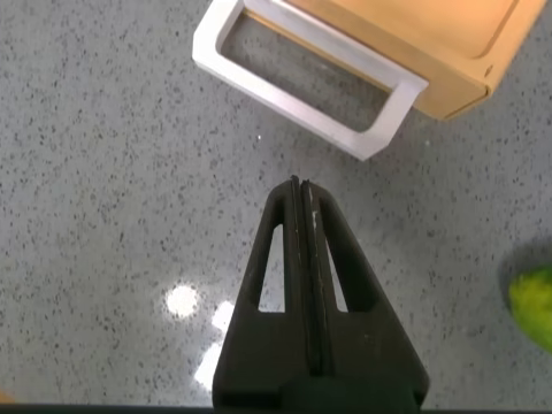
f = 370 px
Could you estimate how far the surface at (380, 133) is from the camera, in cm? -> Approximately 23.8 cm.
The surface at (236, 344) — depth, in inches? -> Approximately 2.9 in.
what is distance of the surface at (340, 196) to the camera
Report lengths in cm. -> Approximately 28.2 cm.
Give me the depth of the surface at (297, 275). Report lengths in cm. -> Approximately 8.8 cm.
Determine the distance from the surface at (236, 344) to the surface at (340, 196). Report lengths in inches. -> Approximately 8.7 in.
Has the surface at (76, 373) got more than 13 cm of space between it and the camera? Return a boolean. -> True
